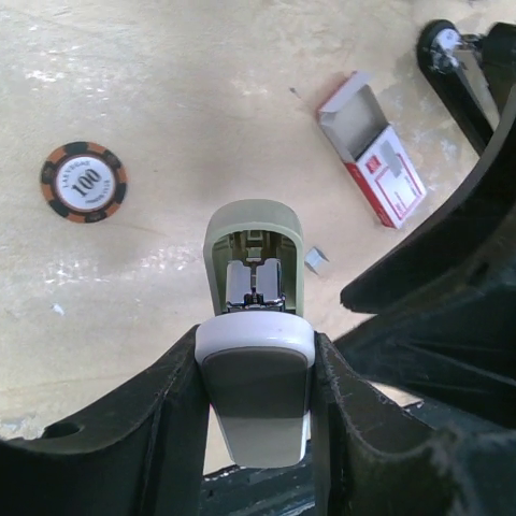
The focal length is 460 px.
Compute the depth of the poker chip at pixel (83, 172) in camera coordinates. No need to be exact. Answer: I'd say 22 cm.
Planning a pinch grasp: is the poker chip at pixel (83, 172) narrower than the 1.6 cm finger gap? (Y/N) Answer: N
